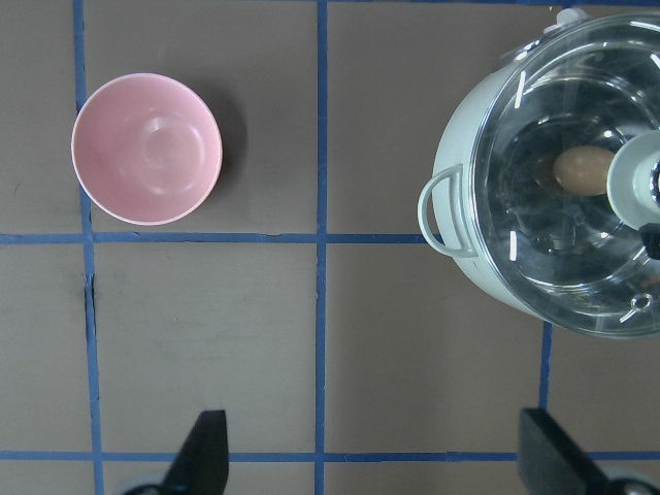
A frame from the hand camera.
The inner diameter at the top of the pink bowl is 13 cm.
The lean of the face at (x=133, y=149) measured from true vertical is 68 degrees.
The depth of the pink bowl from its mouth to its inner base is 5 cm.
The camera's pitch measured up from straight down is 6 degrees.
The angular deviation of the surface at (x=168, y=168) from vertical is 89 degrees.
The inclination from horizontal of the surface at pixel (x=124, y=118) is 53 degrees.
